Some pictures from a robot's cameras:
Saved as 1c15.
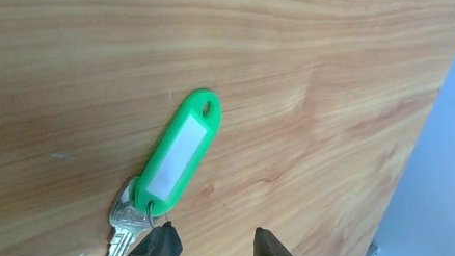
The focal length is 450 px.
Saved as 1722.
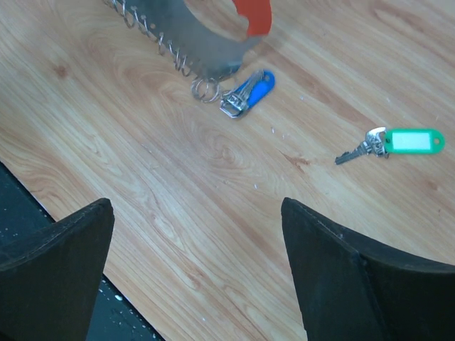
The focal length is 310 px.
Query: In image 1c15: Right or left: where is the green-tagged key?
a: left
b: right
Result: a: left
